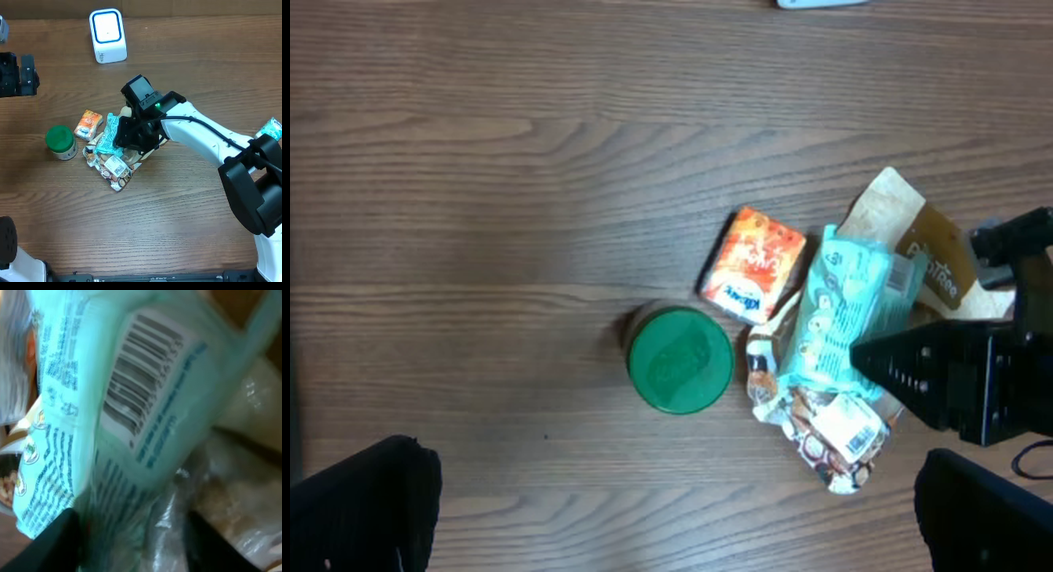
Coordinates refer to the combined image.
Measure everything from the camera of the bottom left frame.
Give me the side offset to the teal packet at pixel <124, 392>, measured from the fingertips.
Measured left/right from the fingertips, the teal packet at pixel <124, 392> sits 0.4cm to the left.
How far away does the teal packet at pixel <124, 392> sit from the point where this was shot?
Measured from the camera, the teal packet at pixel <124, 392> is 7.1cm away.
